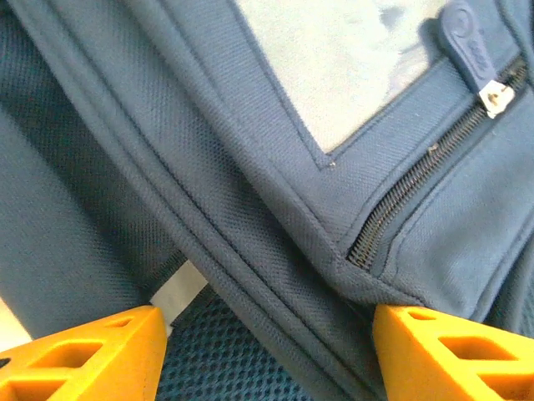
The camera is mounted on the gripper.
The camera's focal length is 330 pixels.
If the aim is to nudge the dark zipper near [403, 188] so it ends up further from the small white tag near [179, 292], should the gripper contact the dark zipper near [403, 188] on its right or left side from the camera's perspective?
left
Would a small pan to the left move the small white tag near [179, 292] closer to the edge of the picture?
no
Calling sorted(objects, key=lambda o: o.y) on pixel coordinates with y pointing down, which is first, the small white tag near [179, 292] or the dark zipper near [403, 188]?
the dark zipper
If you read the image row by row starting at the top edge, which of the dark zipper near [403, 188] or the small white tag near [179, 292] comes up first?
the dark zipper
